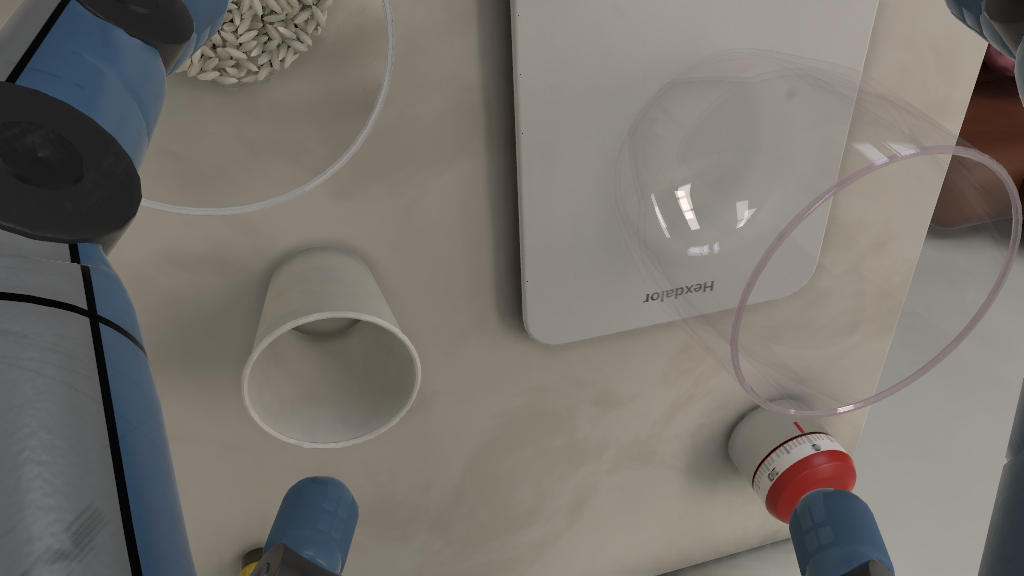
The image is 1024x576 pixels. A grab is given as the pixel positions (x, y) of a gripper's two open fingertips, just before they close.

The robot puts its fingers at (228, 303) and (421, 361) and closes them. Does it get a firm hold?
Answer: Yes

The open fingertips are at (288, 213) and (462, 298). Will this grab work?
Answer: No

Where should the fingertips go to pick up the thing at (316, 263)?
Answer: [[219, 353], [430, 326]]

